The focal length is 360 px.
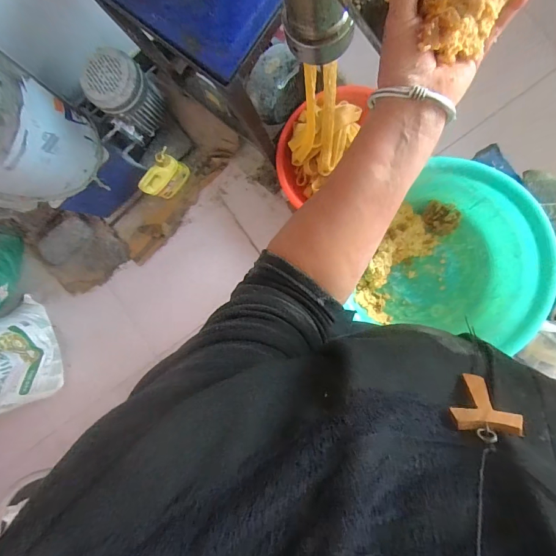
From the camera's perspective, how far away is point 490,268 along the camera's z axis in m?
0.81

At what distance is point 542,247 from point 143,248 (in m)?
1.29

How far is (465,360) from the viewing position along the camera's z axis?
21.6cm

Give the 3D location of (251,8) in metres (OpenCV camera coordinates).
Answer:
(-0.050, -0.503, 0.672)

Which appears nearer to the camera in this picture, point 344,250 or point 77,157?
point 344,250

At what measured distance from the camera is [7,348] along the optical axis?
127.0 centimetres

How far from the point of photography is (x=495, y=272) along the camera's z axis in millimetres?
794

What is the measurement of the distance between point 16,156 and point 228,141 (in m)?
0.70

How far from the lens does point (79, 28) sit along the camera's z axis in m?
1.16

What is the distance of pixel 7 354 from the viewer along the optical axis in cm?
120.0

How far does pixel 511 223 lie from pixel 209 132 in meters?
1.03

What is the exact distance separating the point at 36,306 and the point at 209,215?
79.3 cm

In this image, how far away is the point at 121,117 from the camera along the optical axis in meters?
1.09

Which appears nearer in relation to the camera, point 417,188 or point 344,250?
point 344,250

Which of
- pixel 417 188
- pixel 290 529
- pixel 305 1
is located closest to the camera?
pixel 290 529

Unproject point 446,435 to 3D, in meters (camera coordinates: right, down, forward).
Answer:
(0.083, 0.077, 0.176)

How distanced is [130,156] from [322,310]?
3.902 feet

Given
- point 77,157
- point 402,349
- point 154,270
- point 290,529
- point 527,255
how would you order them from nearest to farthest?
point 290,529
point 402,349
point 527,255
point 77,157
point 154,270

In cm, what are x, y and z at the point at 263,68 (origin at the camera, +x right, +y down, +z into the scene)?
(-4.1, -59.9, 103.1)

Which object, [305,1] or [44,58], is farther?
[44,58]

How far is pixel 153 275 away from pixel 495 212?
1211mm

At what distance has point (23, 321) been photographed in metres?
1.36

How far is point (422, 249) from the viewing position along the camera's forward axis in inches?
33.25
